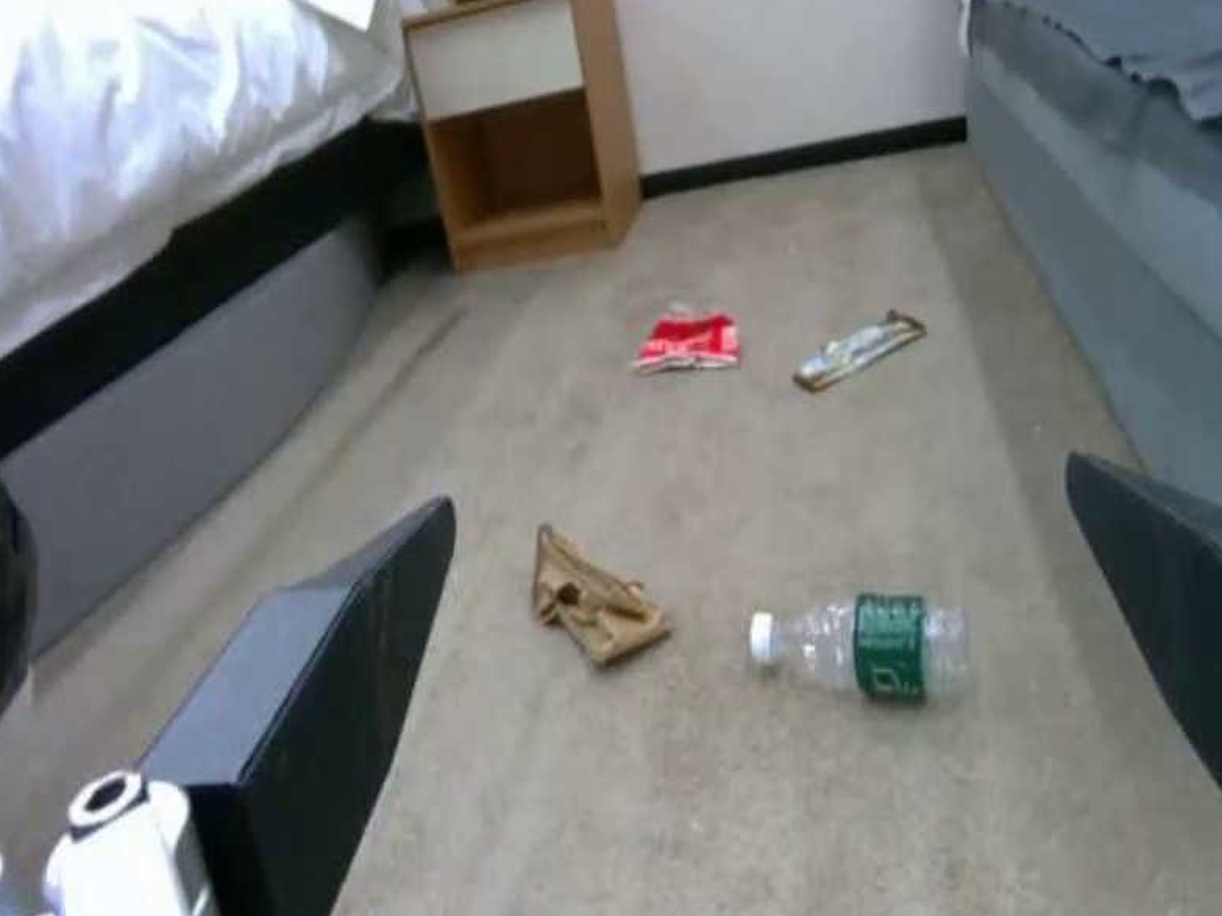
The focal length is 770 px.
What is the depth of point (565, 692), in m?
0.70
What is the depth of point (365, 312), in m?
1.66
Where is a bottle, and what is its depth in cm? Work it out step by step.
Position in the image: (898, 648)
Edges: (749, 637), (969, 652)
Size in the image = √((969 − 749)² + (652 − 637)²) = 221 px
Actual size ≈ 17.8 cm
Distance = focal length × actual size / size in the image = 770 × 17.8 / 221 = 62.0 cm
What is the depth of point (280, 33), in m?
1.29
